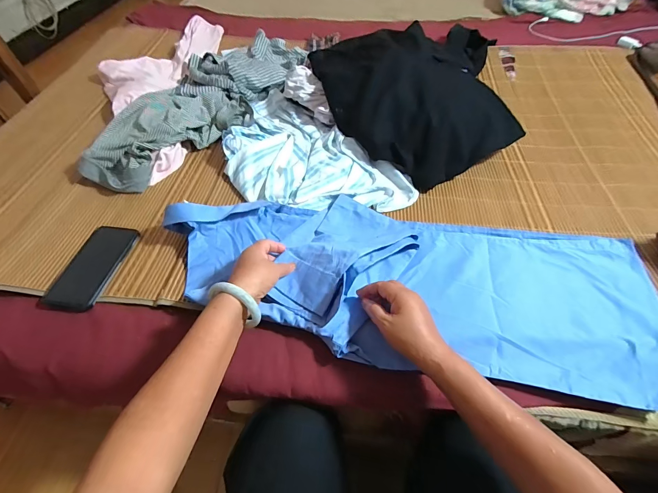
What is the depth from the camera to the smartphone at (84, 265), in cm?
54.6
